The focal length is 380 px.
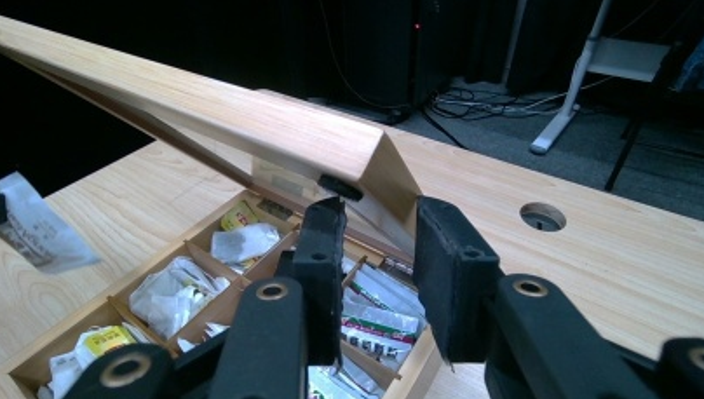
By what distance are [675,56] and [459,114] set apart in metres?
0.897

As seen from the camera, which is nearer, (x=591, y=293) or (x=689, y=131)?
(x=591, y=293)

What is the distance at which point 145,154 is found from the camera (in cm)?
56.9

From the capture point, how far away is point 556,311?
6.2cm

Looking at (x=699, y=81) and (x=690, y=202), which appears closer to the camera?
(x=699, y=81)

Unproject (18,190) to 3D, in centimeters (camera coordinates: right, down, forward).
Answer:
(-18.5, -0.5, 20.6)

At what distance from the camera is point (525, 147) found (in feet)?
5.731

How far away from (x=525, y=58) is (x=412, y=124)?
79.9 centimetres

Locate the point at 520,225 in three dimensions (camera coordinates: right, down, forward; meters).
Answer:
(0.189, 0.029, 0.427)

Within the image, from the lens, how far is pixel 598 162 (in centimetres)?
162.6

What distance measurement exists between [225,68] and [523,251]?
53.49 inches

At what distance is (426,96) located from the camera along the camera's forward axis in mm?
2025

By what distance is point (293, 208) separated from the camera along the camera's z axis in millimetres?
344

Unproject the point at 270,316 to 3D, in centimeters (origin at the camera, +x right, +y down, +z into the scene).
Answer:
(-1.3, 1.9, 6.3)

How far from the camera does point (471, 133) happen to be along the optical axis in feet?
6.095

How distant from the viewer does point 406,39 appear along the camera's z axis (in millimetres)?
1693

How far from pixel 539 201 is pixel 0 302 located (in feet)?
1.938

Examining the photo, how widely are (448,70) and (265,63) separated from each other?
1.120 meters

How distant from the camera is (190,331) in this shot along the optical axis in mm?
261

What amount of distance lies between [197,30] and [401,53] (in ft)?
2.907

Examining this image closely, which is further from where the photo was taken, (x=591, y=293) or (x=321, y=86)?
(x=321, y=86)

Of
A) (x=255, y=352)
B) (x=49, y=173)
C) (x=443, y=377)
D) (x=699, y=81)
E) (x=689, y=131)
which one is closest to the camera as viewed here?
(x=255, y=352)

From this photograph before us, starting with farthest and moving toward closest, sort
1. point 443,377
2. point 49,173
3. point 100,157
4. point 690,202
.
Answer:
point 690,202, point 100,157, point 49,173, point 443,377
